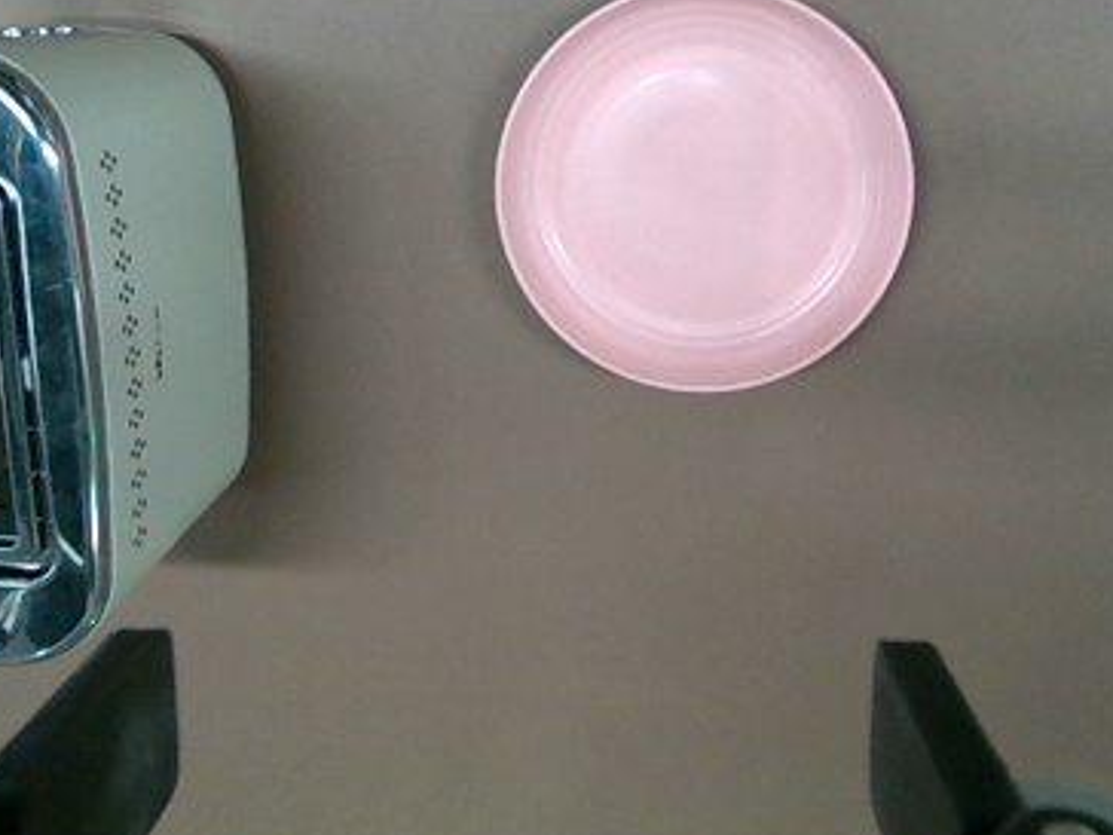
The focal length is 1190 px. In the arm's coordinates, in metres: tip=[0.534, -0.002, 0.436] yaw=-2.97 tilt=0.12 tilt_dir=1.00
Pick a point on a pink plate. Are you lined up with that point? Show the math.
Pink plate: pixel (701, 169)
Going straight down, the gripper lands at: (652, 225)
Error right in the picture ≈ 0.025 m
Error up in the picture ≈ 0.027 m
Picture right, in the arm's axes = (cos(yaw), sin(yaw)) = (cos(-2.97), sin(-2.97)) = (-0.985, -0.171)
Picture up, in the arm's axes = (-sin(yaw), cos(yaw)) = (0.171, -0.985)
Move = error right × picture right + error up × picture up = 0.025 × (-0.985, -0.171) + 0.027 × (0.171, -0.985) = (-0.020, -0.031) m
Goal = tip + move = (0.534, -0.002) + (-0.020, -0.031) = (0.514, -0.033) m
Length of the move = √((-0.020)² + (-0.031)²) = 0.037 m
Lined up (within 0.02 m)? 0.037 ≥ 0.02, so no
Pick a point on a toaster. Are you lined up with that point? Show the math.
Toaster: pixel (22, 185)
Going straight down, the gripper lands at: (652, 225)
Error right in the picture ≈ -0.219 m
Error up in the picture ≈ 0.044 m
Picture right, in the arm's axes = (cos(yaw), sin(yaw)) = (cos(-2.97), sin(-2.97)) = (-0.985, -0.171)
Picture up, in the arm's axes = (-sin(yaw), cos(yaw)) = (0.171, -0.985)
Move = error right × picture right + error up × picture up = -0.219 × (-0.985, -0.171) + 0.044 × (0.171, -0.985) = (0.223, -0.006) m
Goal = tip + move = (0.534, -0.002) + (0.223, -0.006) = (0.757, -0.008) m
Length of the move = √(0.223² + (-0.006)²) = 0.223 m
Lined up (within 0.02 m)? 0.223 ≥ 0.02, so no
